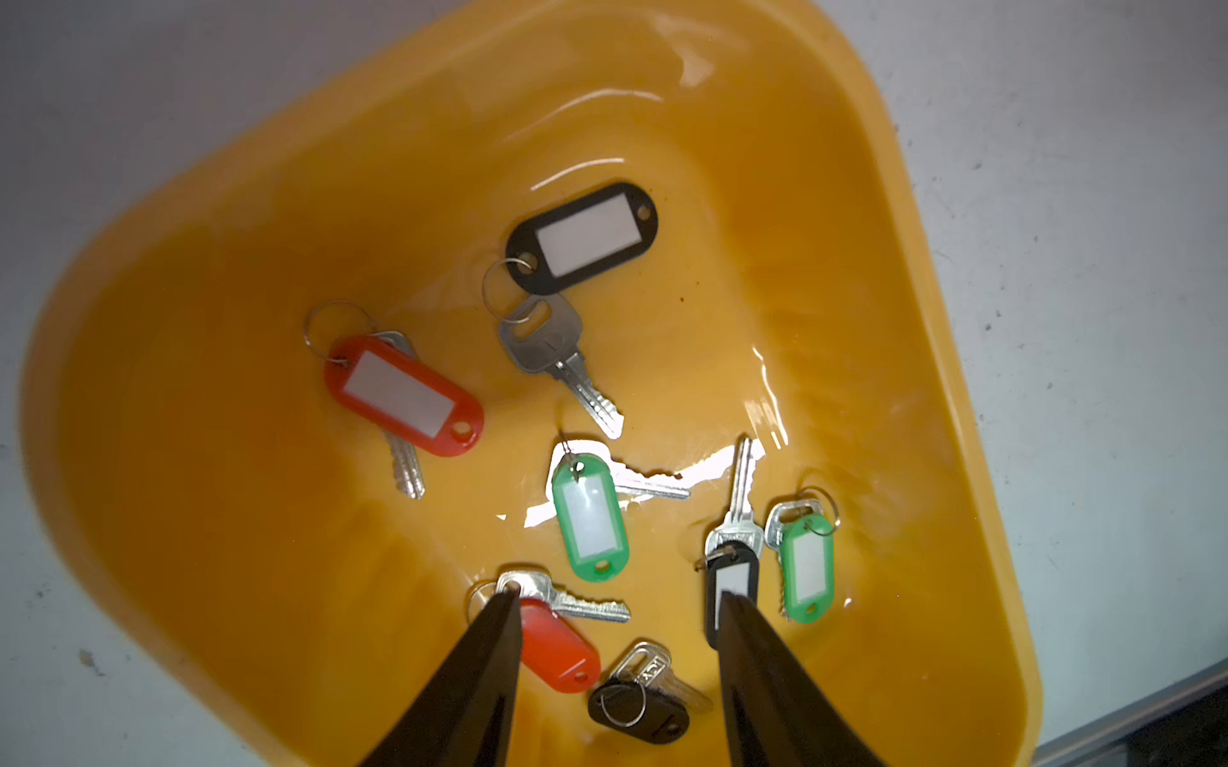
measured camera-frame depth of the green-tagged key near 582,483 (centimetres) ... 15
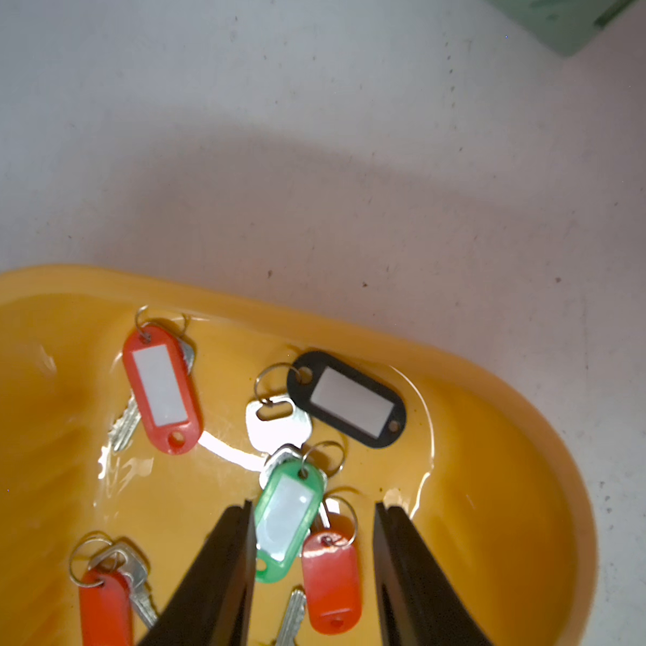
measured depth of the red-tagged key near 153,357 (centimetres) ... 14
